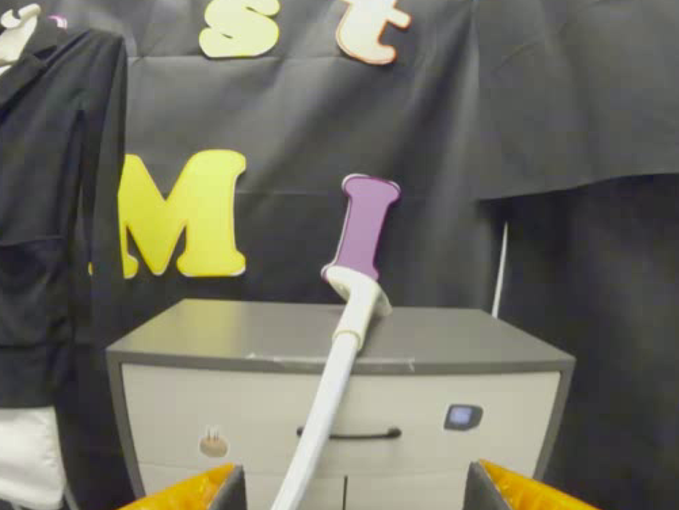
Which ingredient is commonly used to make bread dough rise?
Yeast

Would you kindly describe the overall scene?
A grey and off-white cabinet with a dark handle stands before a black fabric backdrop decorated with colourful letters. A white rod with an angled end extends up from the bottom of the view in front of the cabinet. Orange gripper fingers are visible at the lower edge, and dark fabric hangs on the left.

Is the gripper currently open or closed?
The gripper is open, as its two fingers are clearly apart.

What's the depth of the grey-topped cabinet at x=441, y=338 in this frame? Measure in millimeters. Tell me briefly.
536 millimetres.

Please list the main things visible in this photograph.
Cabinet, white rod, decorative letters, dark fabric, gripper fingers

